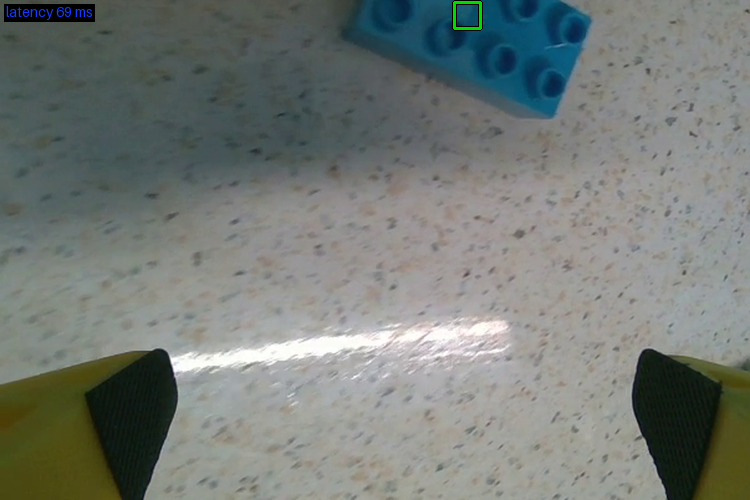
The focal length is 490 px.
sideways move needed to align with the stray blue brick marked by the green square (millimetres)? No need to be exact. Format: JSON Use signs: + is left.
{"left_mm": -16}

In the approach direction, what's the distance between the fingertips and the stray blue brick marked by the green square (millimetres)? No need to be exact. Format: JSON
{"estimate_mm": 70}

